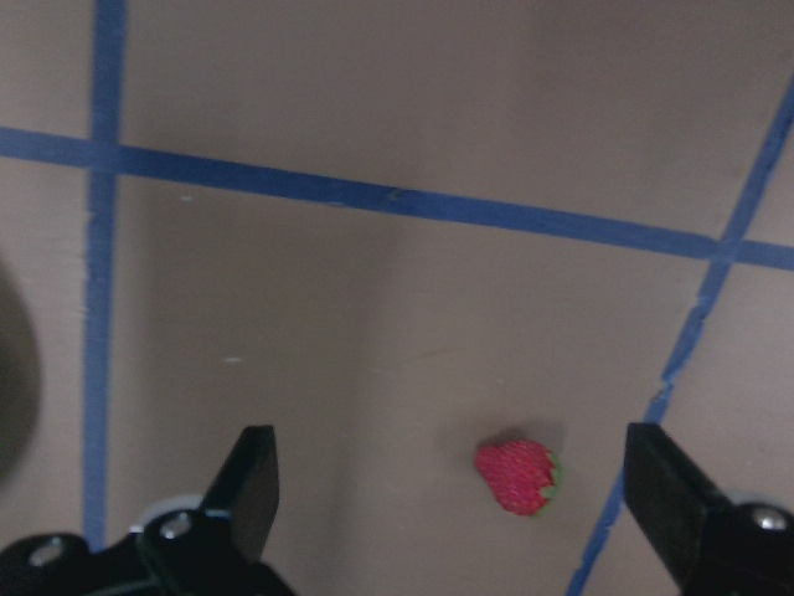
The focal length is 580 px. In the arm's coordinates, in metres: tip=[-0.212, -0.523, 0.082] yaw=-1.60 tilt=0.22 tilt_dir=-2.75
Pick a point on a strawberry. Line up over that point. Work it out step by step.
Strawberry: at (519, 471)
Where the gripper would land: (421, 312)
Error right in the picture ≈ 0.042 m
Error up in the picture ≈ -0.078 m
Picture right, in the arm's axes = (cos(yaw), sin(yaw)) = (cos(-1.60), sin(-1.60)) = (-0.029, -1.000)
Picture up, in the arm's axes = (-sin(yaw), cos(yaw)) = (1.000, -0.029)
Move = error right * picture right + error up * picture up = 0.042 * (-0.029, -1.000) + (-0.078) * (1.000, -0.029) = (-0.079, -0.040) m
New position = tip + move = (-0.212, -0.523) + (-0.079, -0.040) = (-0.291, -0.563) m
Length of the move = sqrt((-0.079)^2 + (-0.040)^2) = 0.089 m
Lined up before the move (within 0.02 m)? 0.089 >= 0.02, so no
